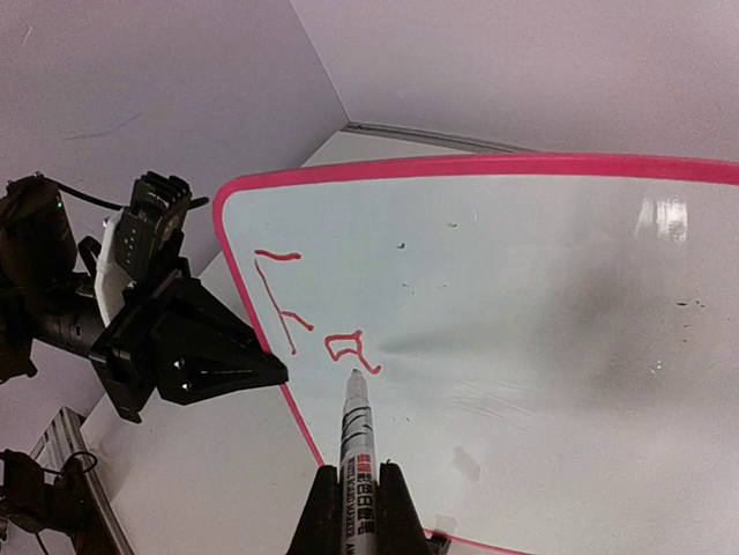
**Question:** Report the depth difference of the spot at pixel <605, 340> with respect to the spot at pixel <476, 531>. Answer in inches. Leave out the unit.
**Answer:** -4.4

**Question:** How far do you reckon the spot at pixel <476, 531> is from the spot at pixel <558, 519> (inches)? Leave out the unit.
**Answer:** 2.7

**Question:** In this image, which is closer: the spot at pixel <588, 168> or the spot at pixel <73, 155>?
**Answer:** spot at pixel <588, 168>

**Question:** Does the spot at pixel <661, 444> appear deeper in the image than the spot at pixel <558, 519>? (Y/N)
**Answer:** N

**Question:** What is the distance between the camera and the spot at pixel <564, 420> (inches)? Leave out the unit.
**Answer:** 5.8

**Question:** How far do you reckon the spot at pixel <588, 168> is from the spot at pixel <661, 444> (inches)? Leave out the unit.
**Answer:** 4.9

